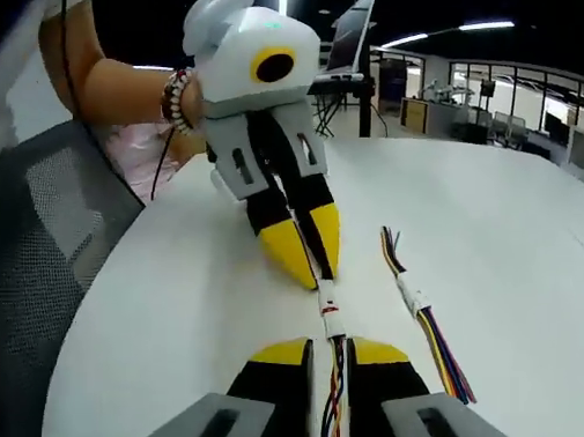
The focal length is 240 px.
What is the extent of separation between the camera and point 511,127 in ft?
9.009

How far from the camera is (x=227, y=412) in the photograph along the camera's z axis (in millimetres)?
52

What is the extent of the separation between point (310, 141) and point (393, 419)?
0.543ft

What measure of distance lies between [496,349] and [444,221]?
5.99 inches

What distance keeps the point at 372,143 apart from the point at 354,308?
17.53 inches

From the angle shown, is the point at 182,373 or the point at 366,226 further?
the point at 366,226

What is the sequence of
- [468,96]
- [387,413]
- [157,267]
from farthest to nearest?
[468,96]
[157,267]
[387,413]

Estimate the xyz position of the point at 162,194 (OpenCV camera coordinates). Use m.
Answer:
(-0.199, -0.038, 0.336)

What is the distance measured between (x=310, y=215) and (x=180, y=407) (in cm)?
13.8

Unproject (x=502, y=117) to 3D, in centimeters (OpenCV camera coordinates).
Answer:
(364.9, -193.4, 287.9)

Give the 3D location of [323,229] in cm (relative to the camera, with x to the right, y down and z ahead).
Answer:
(2.0, 0.7, 15.6)

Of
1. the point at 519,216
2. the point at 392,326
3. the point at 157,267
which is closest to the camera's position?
the point at 392,326

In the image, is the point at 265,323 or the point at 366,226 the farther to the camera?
the point at 366,226

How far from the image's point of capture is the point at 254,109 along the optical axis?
0.508ft

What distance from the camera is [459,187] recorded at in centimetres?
28.9

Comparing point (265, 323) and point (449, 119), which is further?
point (449, 119)

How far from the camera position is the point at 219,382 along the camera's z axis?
0.339 ft

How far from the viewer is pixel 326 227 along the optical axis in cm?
15.7

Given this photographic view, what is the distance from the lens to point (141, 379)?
100mm

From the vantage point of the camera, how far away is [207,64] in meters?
0.113

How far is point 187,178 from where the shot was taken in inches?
15.18

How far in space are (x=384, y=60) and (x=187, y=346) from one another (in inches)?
225.26

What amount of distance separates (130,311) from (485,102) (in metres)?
5.412
